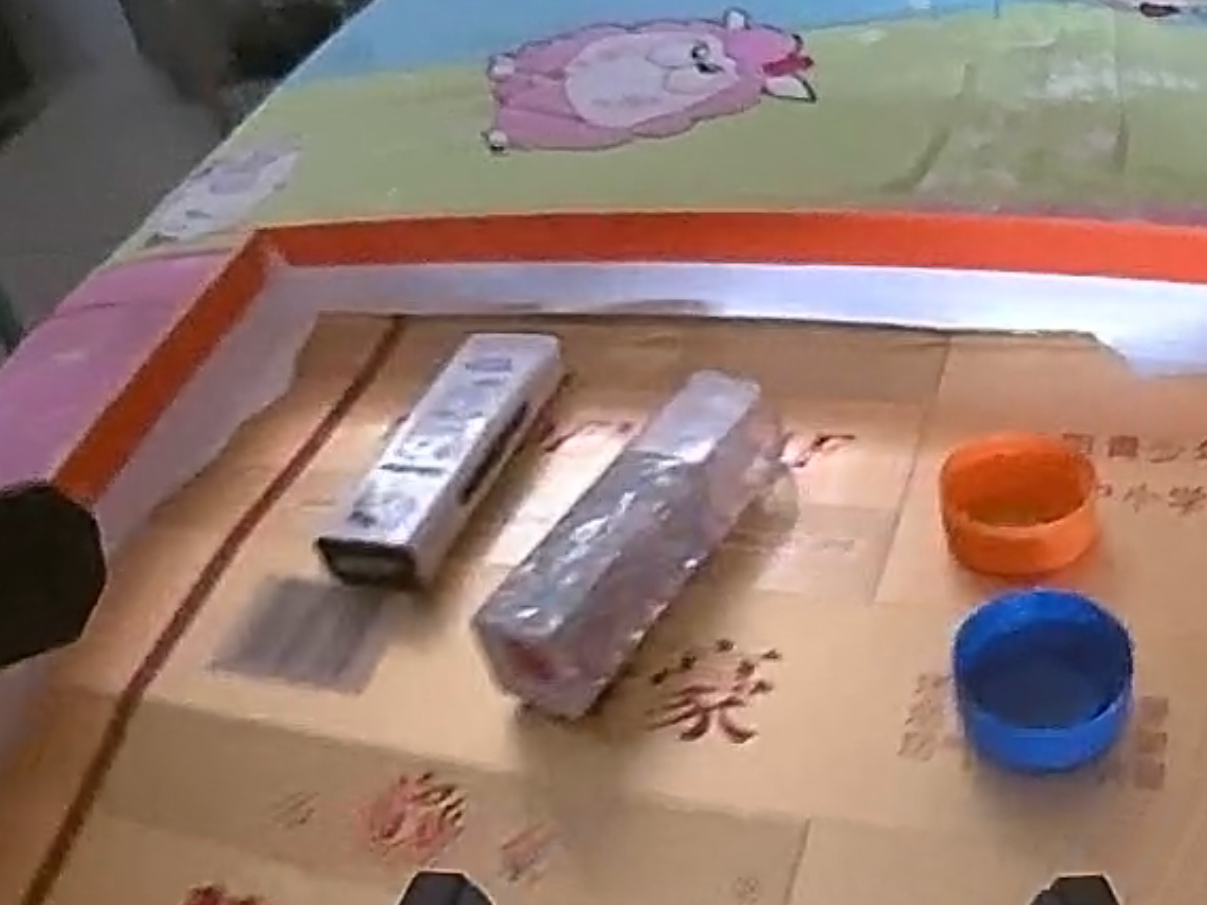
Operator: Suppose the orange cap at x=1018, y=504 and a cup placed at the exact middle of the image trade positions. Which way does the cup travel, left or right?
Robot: Right.
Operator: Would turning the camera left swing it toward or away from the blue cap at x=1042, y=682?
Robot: Away from.
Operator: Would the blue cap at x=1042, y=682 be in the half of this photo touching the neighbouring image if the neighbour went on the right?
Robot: Yes.
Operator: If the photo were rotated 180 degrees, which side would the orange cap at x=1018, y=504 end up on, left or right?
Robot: Left.
